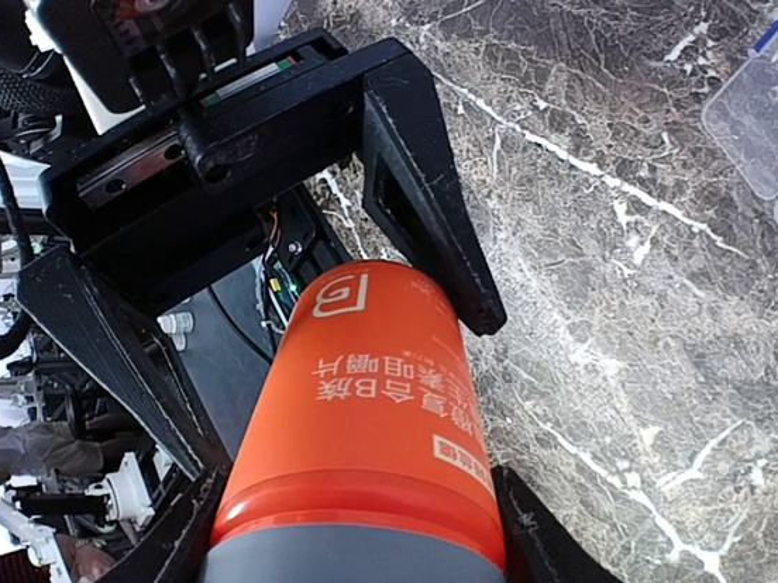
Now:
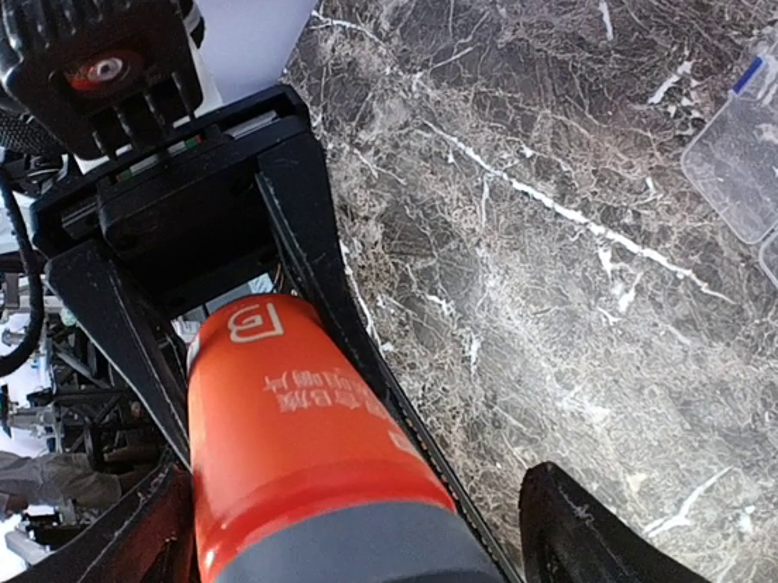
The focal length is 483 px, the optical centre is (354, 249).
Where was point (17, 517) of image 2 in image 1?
[0, 488]
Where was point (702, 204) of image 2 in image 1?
[717, 160]
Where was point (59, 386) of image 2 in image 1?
[39, 354]
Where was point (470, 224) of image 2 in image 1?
[480, 175]
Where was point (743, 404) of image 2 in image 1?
[756, 358]
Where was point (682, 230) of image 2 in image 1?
[698, 184]
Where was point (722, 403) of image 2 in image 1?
[735, 356]
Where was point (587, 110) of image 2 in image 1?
[602, 65]
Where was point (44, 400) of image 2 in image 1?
[24, 369]
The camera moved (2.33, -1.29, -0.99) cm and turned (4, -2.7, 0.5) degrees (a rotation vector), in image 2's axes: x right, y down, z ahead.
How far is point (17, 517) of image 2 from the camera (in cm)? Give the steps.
Match in image 1: (0, 488)
Lens distortion: too large to triangulate
Depth by eye ≈ 203.5 cm
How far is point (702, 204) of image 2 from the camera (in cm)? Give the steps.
Match in image 1: (717, 160)
Lens distortion: too large to triangulate
Depth by eye ≈ 23.0 cm
